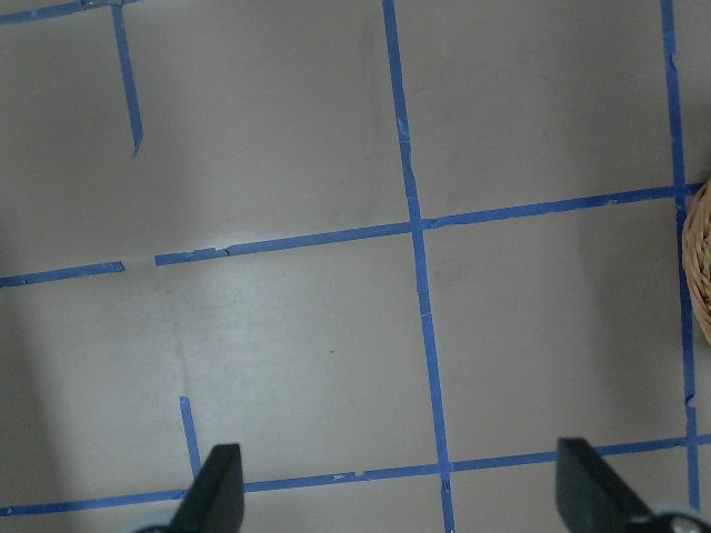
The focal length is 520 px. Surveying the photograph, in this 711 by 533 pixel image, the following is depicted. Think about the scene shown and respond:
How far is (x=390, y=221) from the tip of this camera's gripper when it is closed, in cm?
33.1

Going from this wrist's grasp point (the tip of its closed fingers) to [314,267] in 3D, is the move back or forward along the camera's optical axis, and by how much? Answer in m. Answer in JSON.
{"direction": "forward", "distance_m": 0.324}

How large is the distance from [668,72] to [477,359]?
0.996ft

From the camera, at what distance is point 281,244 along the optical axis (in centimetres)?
48.3

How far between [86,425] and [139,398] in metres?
0.07

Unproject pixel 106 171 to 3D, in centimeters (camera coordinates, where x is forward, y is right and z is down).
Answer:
(48.2, -23.5, -8.9)

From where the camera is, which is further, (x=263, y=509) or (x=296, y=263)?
(x=263, y=509)

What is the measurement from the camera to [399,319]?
48.8cm

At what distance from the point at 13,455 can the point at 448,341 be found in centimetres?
45.9

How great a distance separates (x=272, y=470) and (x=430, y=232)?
11.11 inches

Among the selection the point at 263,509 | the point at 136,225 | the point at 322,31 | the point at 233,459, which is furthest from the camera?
the point at 263,509

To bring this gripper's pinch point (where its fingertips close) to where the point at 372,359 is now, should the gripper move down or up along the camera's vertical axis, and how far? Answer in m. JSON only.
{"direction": "down", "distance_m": 0.031}

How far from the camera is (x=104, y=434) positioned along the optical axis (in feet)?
1.70

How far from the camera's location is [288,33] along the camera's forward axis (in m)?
0.46

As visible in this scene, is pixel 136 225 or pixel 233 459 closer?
pixel 233 459

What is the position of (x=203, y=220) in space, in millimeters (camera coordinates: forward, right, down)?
(483, -144, -43)

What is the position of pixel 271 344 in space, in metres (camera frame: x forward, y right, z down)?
(0.497, -0.083, 0.075)

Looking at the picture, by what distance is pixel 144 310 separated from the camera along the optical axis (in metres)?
0.50

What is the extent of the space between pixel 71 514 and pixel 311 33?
21.10 inches

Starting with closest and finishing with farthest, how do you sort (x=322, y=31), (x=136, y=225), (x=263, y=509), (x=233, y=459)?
(x=233, y=459) → (x=322, y=31) → (x=136, y=225) → (x=263, y=509)

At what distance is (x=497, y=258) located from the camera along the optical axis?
475mm

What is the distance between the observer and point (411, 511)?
0.51m

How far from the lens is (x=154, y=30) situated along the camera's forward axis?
1.515 feet

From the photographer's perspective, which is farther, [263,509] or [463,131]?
[263,509]

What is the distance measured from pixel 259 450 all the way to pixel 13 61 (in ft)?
1.42

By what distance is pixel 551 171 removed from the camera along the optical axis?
0.46m

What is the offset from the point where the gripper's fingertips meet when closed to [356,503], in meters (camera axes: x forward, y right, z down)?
(0.356, -0.014, 0.179)
